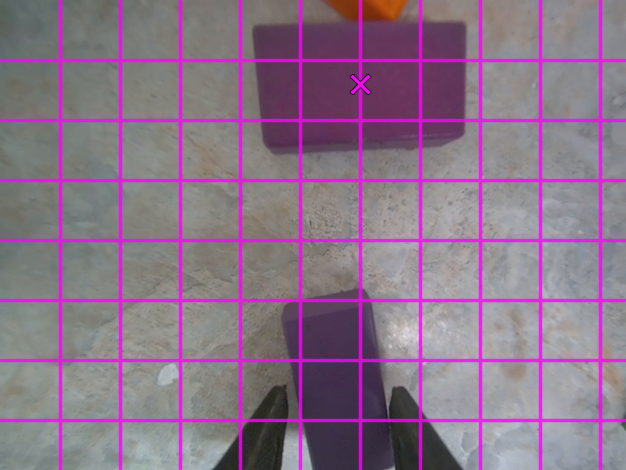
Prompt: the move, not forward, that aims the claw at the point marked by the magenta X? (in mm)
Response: Right by 6mm and up by 93mm

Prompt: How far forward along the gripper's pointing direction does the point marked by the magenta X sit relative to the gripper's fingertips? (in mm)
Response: 22mm

